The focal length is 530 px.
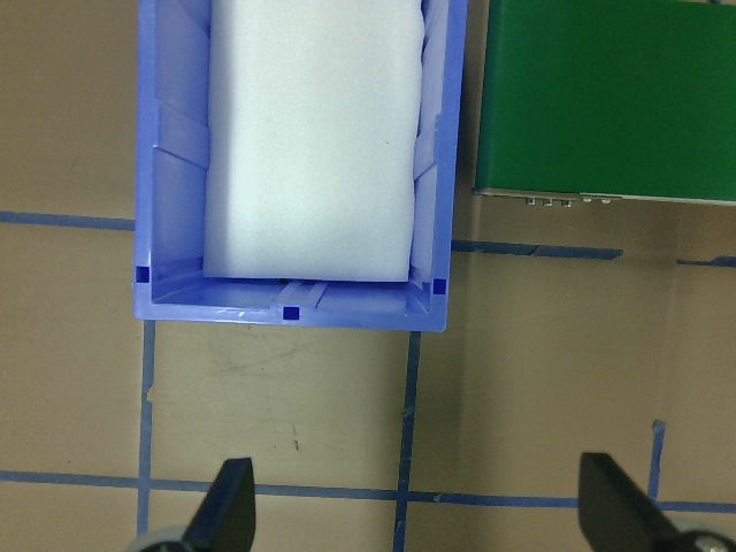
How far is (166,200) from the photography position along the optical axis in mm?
360

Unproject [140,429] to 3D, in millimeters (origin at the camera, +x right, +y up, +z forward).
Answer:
(-212, -140, 486)

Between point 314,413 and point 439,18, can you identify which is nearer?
point 439,18

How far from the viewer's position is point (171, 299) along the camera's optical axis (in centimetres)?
35.7

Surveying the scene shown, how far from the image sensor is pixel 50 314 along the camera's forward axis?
475 mm

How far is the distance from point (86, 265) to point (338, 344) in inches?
9.21

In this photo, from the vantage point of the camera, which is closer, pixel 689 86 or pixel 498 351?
pixel 689 86

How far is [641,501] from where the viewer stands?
116 mm

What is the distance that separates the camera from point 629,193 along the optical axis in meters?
0.412

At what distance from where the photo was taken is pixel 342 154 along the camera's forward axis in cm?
43.5

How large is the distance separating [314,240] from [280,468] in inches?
8.53

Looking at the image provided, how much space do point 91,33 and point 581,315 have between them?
1.621 ft

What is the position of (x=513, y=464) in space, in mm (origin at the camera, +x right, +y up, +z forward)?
(131, -175, 496)

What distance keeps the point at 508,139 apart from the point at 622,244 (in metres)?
0.158

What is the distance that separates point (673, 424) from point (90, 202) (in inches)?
22.29

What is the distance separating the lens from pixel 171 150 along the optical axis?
0.360 m

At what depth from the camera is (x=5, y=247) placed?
46.8 centimetres

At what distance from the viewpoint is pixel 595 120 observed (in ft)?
1.338

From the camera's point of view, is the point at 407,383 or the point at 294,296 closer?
the point at 294,296

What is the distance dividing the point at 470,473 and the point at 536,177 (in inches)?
10.85

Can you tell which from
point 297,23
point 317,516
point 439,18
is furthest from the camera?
point 317,516

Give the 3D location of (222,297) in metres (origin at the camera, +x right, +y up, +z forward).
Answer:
(-0.107, -0.015, 0.380)

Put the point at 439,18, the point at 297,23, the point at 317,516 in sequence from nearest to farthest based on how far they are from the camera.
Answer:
1. the point at 439,18
2. the point at 297,23
3. the point at 317,516
